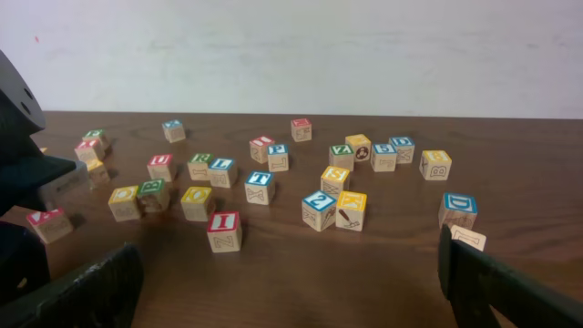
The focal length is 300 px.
With the wooden cube at 223,231 and the J-marked block at 458,210 compared, the object at the greater distance from the fingertips is the J-marked block.
The red-lettered block at 160,164 lies, in relation to the J-marked block at 458,210, on the left side of it in the image.
the on-screen vertical direction for getting the red-lettered block at 160,164 to the wooden cube at 223,231 is down
